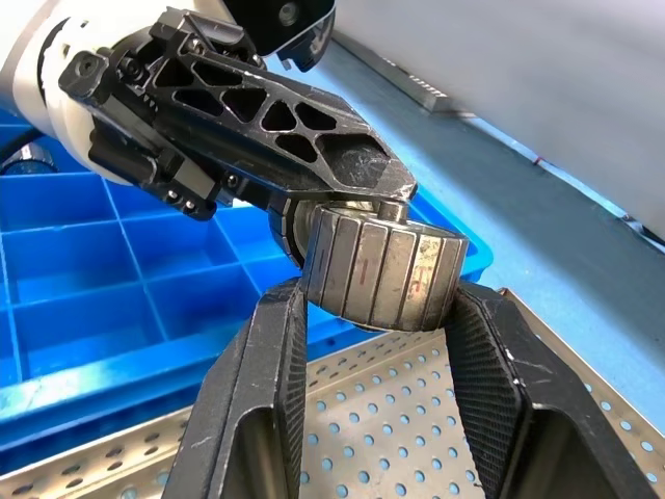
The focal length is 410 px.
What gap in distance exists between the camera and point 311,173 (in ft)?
0.306

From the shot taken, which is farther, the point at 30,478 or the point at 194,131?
the point at 30,478

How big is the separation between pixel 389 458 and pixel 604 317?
0.293 metres

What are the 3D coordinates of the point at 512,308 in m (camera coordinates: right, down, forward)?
(0.035, 0.011, 0.078)

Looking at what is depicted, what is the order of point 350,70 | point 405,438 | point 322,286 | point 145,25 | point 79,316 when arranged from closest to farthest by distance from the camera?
point 322,286, point 145,25, point 79,316, point 405,438, point 350,70

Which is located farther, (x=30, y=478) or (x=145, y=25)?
(x=30, y=478)

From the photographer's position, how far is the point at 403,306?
0.083 metres

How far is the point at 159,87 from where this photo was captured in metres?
0.103

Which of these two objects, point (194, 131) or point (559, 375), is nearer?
point (559, 375)

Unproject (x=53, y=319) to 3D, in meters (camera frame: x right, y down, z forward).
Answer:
(-0.129, 0.031, 0.190)

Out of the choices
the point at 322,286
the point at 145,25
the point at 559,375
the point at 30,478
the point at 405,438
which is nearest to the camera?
the point at 559,375

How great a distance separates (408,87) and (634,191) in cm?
39.9

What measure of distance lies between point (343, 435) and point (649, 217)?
0.557 metres

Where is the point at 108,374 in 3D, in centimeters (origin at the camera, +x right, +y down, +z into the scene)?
(-7.9, 4.4, 14.6)

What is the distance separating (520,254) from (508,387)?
1.364ft

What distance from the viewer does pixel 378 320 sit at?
84 mm

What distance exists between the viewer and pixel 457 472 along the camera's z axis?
0.754 feet

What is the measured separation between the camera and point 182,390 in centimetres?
16.5

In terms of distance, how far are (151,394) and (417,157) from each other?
47.4cm

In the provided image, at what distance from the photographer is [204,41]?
0.360ft

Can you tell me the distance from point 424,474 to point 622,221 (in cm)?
55.6

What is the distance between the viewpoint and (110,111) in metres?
0.101

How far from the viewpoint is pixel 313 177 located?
0.094 m
